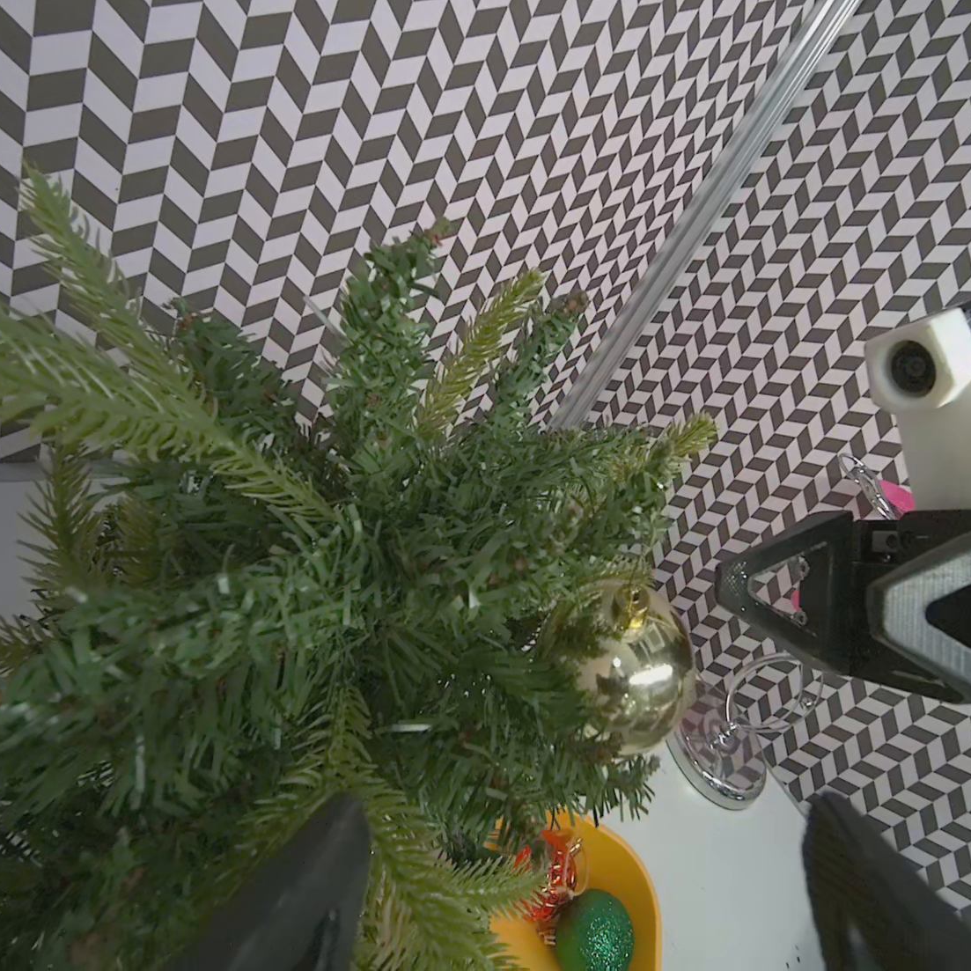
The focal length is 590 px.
Q1. Looking at this frame, how far are the fingertips from the tree?
A) 4.6 cm B) 6.9 cm C) 2.1 cm D) 3.1 cm
A1. B)

Q2. Please say if the shiny gold ornament is on the left or right of the tool.
A) left B) right
A2. B)

Q3. how far in front of the tool tip is the shiny gold ornament, along the approach
A) 7.8 cm B) 15.7 cm
A3. A)

